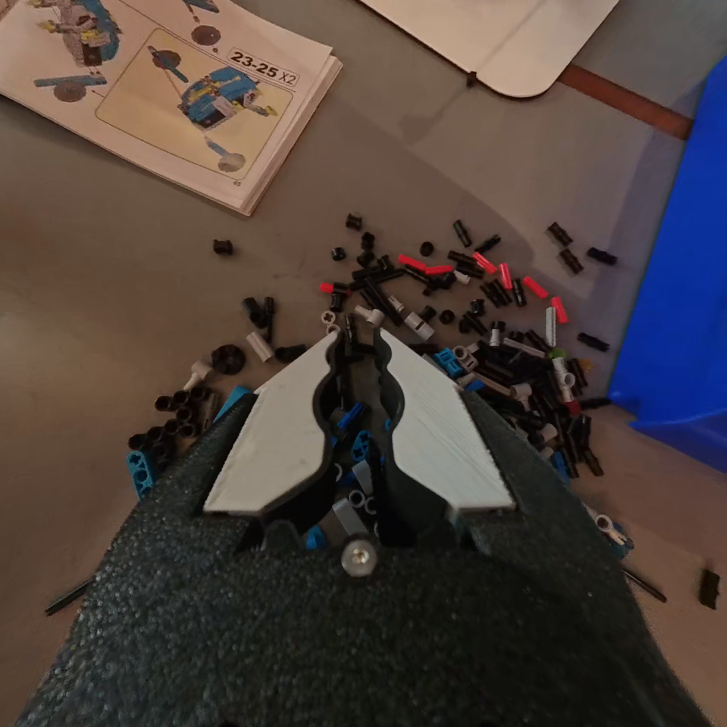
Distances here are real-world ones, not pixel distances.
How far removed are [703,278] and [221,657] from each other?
216 millimetres

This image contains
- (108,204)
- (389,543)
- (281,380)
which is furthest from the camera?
(108,204)

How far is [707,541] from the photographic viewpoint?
157mm

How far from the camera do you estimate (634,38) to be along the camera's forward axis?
8.83 inches

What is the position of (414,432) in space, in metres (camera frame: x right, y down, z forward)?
(0.013, 0.018, 0.081)

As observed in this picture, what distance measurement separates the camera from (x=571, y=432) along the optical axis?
0.158m

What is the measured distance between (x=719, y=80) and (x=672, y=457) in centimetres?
24.8

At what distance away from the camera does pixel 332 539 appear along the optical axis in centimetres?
14.6

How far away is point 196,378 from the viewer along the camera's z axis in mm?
149

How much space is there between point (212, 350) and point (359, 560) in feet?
0.452

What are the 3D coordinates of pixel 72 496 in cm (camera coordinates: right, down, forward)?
(-13.4, 6.1, 14.1)

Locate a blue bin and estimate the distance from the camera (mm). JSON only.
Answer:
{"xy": [688, 275], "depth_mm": 149}

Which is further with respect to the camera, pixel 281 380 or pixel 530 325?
pixel 530 325

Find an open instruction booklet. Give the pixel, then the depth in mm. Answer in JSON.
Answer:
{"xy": [165, 98], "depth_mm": 180}

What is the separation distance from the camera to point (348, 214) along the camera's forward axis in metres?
0.173

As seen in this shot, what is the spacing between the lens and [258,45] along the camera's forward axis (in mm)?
194

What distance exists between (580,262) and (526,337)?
0.207ft

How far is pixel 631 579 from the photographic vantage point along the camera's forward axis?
14.8cm

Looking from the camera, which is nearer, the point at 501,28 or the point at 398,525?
the point at 398,525
